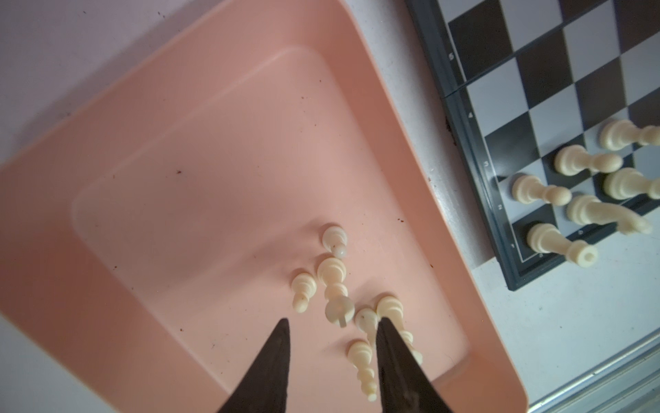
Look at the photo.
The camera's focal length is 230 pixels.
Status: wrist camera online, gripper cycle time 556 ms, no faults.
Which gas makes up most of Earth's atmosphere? Nitrogen
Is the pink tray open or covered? The pink tray is open, with no lid on it.
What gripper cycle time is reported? The reported gripper cycle time is 556 ms.
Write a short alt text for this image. Overhead view of a gripper above a pink tray of cream chess pieces, next to a partly set-up chessboard.
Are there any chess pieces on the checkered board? Yes, several cream-colored pieces are on the board.
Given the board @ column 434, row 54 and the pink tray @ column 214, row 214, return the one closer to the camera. board
